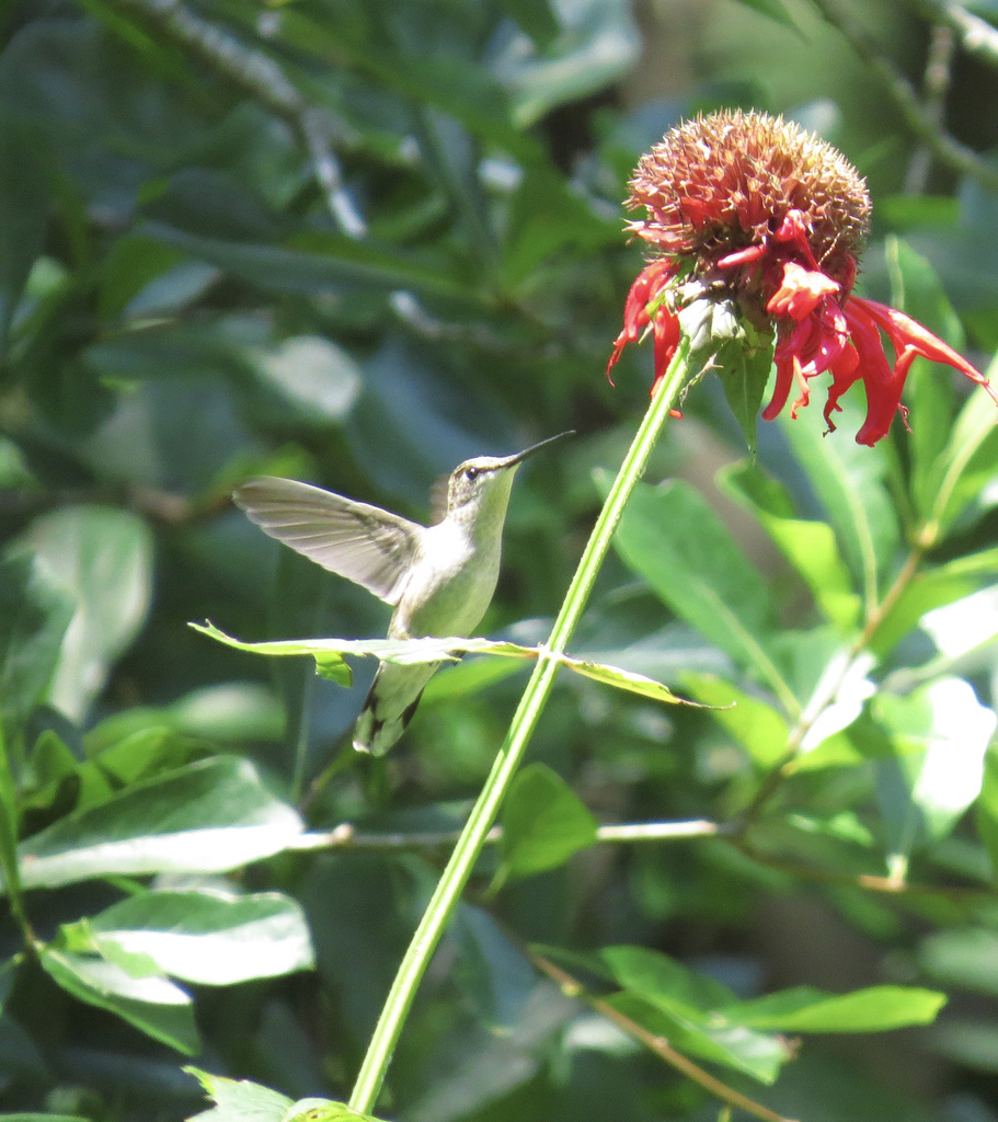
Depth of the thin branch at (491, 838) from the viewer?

Approx. 50.0 centimetres

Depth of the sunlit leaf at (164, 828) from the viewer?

Approx. 43.6 centimetres

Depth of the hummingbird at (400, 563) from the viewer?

Approx. 48.3 centimetres

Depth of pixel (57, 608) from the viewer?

Approx. 46.0 centimetres

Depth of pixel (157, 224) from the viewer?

Approx. 55.5 centimetres

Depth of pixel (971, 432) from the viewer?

Approx. 49.4 centimetres

